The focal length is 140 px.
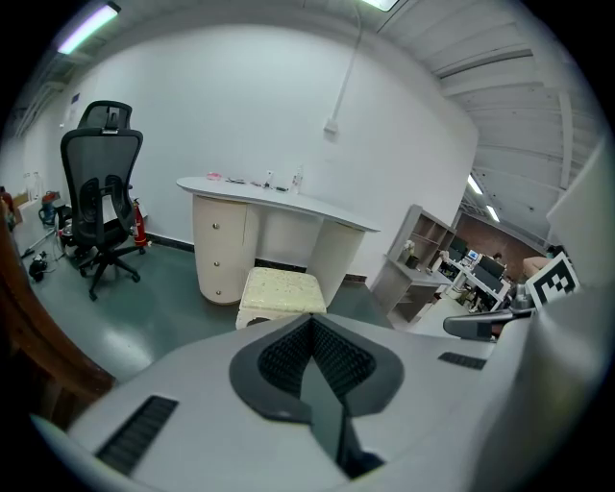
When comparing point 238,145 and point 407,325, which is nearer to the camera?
point 238,145

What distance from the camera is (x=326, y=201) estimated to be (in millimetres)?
1103

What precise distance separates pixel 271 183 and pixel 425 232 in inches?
61.34

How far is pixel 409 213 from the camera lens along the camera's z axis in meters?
1.208

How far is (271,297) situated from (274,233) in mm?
711

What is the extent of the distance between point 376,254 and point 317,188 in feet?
2.912

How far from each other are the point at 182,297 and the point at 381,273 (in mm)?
1776

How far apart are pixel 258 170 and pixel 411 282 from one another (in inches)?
59.34

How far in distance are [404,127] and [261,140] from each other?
3.879ft

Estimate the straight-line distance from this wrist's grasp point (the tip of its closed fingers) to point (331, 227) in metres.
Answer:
0.728

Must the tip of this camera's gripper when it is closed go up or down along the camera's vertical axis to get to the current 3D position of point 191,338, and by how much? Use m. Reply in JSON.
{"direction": "down", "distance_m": 0.444}

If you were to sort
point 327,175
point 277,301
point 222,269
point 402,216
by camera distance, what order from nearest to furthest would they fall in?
point 277,301 → point 222,269 → point 327,175 → point 402,216

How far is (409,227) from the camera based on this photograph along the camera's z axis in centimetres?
118.5

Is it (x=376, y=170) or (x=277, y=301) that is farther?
(x=376, y=170)

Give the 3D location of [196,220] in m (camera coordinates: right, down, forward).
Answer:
(-0.524, -0.113, 0.581)

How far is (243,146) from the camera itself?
2.728 ft

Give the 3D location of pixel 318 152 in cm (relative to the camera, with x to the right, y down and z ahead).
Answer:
(7.8, -66.5, 93.8)

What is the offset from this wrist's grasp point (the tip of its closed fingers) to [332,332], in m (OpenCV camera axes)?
(0.008, 0.006, -0.023)

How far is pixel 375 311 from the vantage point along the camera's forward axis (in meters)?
1.191

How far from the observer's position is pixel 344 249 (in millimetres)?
820

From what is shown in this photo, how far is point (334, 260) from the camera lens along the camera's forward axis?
855 mm

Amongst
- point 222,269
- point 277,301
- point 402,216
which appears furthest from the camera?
point 402,216

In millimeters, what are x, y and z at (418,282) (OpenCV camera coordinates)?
(987, 335, 1085)

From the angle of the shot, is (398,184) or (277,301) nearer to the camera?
(277,301)

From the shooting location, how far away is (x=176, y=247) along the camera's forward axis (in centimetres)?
106.2

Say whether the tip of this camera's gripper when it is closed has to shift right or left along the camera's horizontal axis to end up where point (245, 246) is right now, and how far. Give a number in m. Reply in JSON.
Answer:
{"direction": "left", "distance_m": 0.335}

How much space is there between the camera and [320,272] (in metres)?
0.914
